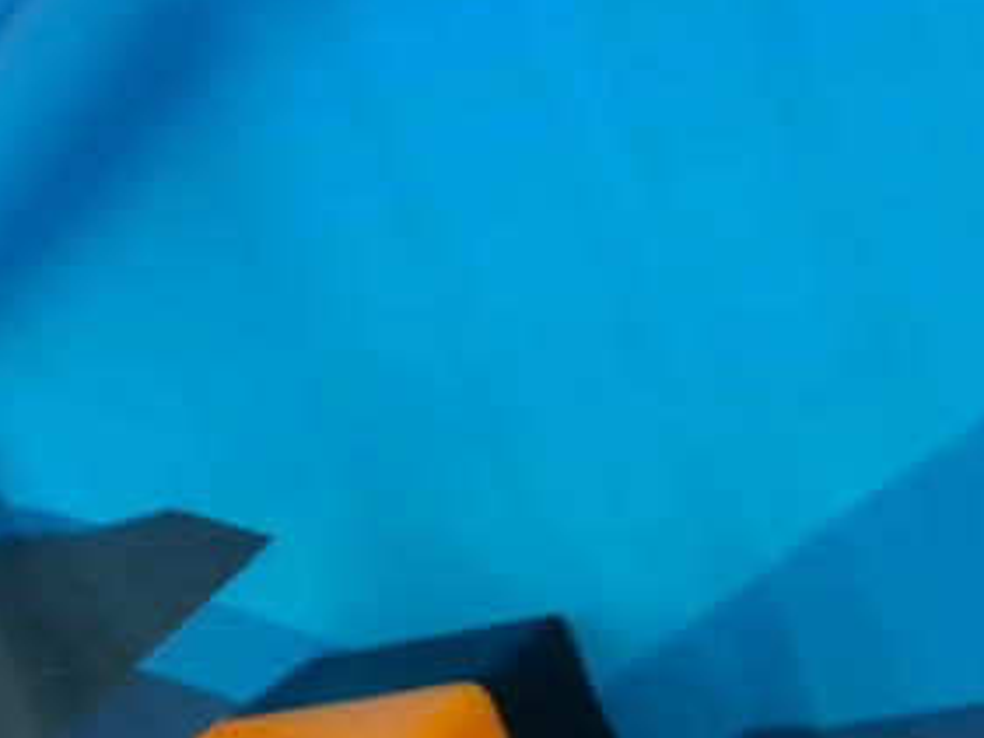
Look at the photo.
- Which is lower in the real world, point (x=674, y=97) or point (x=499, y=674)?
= point (x=674, y=97)
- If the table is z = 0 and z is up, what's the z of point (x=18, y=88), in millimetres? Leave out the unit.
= 17
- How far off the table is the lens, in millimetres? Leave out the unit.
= 248
